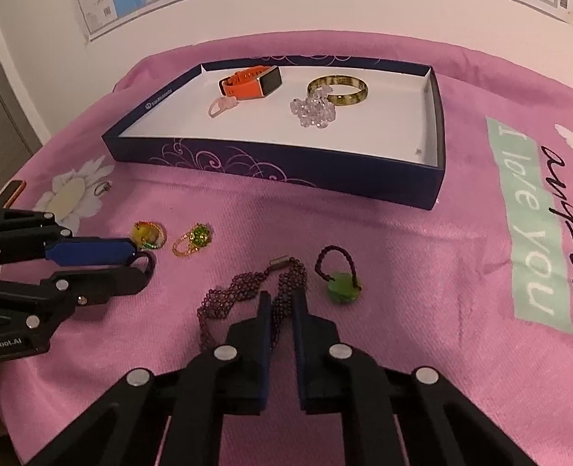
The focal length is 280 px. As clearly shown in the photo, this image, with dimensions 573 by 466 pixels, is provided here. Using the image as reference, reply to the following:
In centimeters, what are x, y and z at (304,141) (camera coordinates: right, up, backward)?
(1.4, 7.1, -21.1)

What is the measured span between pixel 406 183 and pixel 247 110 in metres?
0.183

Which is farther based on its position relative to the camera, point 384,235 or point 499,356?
point 384,235

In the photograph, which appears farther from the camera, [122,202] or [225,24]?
[225,24]

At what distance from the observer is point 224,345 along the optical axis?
0.259 ft

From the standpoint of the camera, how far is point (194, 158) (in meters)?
0.199

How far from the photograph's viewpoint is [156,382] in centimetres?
6.4

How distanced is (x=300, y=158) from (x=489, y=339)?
5.57 inches

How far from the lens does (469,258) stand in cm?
12.7

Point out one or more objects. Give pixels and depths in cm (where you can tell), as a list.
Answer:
- purple beaded bracelet [241,289]
- green stone [340,280]: 12.8 cm

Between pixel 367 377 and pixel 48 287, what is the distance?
0.457ft

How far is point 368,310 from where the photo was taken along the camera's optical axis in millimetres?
121

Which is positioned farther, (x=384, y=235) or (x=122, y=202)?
(x=122, y=202)

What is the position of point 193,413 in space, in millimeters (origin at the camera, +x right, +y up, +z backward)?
(-21, -41, -52)

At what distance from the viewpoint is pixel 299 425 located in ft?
0.305

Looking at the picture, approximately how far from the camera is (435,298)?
118mm

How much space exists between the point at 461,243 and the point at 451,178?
0.057 meters

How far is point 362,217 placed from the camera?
6.14 inches
